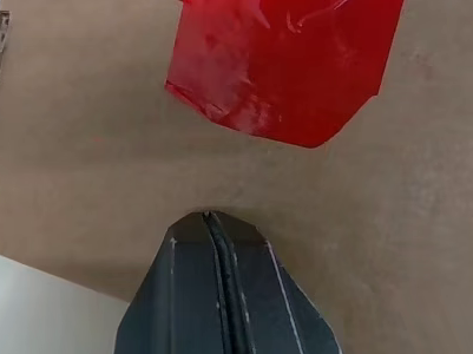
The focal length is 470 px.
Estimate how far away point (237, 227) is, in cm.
8.6
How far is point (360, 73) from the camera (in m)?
0.084
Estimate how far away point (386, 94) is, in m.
0.084
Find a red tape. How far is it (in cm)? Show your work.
Location: (293, 4)
Opposite edges: (183, 3), (389, 50)
Size in the image = √((389 - 183)² + (50 - 3)²) = 211 px
Actual size ≈ 4.0 cm
Distance = focal length × actual size / size in the image = 470 × 4.0 / 211 = 8.9 cm
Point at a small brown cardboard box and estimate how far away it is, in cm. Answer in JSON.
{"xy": [411, 224], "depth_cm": 8.6}
